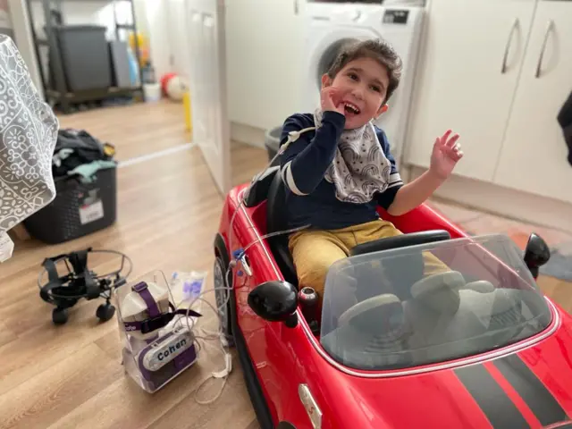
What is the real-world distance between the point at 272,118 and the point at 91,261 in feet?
4.98

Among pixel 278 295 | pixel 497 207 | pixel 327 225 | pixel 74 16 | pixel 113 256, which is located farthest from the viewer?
pixel 74 16

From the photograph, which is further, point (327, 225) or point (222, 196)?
point (222, 196)

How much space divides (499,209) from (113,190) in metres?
1.78

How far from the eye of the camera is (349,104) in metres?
1.00

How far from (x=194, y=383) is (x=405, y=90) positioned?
164cm

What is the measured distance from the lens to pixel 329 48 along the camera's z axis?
2.24 m

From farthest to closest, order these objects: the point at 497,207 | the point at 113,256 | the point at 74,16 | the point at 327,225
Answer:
the point at 74,16 → the point at 497,207 → the point at 113,256 → the point at 327,225

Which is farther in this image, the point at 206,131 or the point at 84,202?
the point at 206,131

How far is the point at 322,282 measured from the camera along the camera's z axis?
95 cm

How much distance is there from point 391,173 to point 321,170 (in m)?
0.29

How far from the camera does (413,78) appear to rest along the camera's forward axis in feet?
7.16

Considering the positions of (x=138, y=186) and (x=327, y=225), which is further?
(x=138, y=186)

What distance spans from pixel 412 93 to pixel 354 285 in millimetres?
1652

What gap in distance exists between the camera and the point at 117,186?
236 centimetres

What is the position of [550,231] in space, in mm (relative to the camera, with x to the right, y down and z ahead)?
(1171, 73, 2047)

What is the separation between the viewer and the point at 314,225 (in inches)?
43.3

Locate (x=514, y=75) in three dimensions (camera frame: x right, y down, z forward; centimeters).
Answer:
(95, -58, 192)

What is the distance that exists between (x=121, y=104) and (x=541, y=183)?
3180 millimetres

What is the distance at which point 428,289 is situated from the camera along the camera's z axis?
0.80 metres

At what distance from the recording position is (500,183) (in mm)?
2109

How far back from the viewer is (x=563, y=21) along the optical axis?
5.77 feet

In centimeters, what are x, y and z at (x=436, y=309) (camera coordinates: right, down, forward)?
(26, 16, 80)
